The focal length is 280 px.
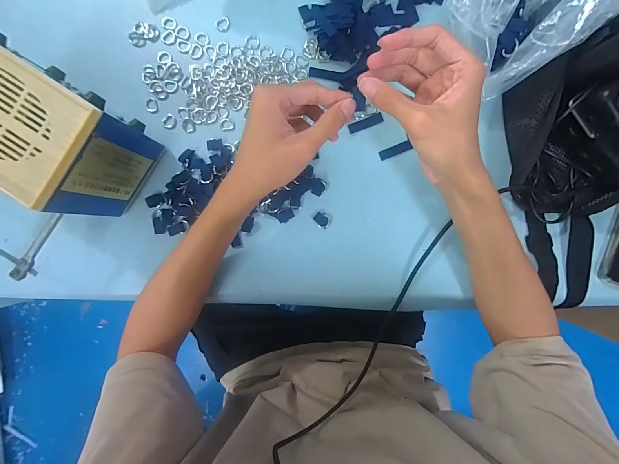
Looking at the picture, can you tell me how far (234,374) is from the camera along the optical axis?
555mm

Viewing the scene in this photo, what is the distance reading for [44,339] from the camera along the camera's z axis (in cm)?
120.1

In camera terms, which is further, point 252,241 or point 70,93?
point 252,241

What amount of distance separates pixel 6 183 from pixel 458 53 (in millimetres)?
415

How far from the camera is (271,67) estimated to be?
0.370 meters

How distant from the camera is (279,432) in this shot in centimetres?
37.6

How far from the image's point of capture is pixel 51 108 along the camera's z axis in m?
0.256

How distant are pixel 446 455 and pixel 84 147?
47.1 centimetres

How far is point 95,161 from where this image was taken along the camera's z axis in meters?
0.280

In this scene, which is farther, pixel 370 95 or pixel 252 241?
pixel 252 241

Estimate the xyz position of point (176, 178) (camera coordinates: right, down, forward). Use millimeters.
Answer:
(-173, -70, 368)

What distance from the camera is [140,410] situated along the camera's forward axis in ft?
0.888

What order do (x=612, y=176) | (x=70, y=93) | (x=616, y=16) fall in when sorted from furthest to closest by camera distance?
(x=612, y=176)
(x=616, y=16)
(x=70, y=93)

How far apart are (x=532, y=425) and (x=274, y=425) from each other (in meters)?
0.296

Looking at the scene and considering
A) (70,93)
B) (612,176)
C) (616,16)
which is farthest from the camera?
(612,176)

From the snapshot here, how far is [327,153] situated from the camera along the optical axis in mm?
372

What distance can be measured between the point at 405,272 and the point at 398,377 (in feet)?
0.714

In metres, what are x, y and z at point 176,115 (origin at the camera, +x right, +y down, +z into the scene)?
(-0.176, -0.155, 0.374)

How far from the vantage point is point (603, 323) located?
0.694 m

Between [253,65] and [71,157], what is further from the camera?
[253,65]

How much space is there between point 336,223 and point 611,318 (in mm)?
782

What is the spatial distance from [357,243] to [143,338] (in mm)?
282

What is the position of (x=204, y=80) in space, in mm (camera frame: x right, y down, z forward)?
(-138, -199, 370)
